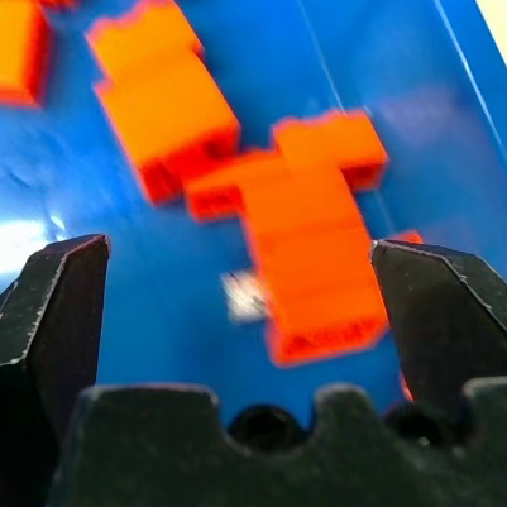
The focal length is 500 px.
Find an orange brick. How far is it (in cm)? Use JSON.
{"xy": [127, 43], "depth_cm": 15.0}
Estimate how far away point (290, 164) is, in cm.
13.9
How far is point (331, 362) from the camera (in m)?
0.143
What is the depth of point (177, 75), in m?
0.136
